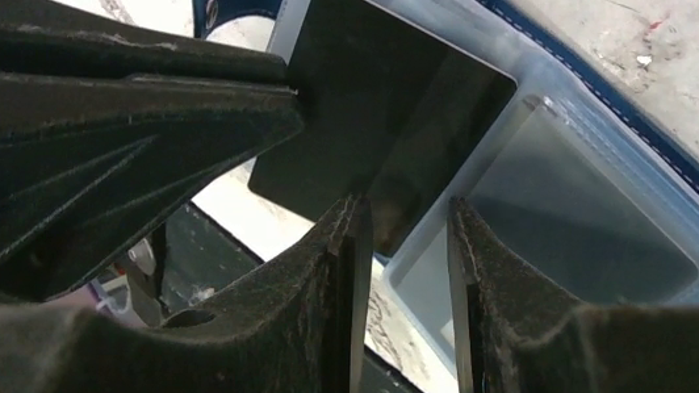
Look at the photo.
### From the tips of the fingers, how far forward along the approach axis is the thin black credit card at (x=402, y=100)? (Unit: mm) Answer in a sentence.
Along the gripper's pointing direction, the thin black credit card at (x=402, y=100) lies ahead of the fingertips by 20 mm.

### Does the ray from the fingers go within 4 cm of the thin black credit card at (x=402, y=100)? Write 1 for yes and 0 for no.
1

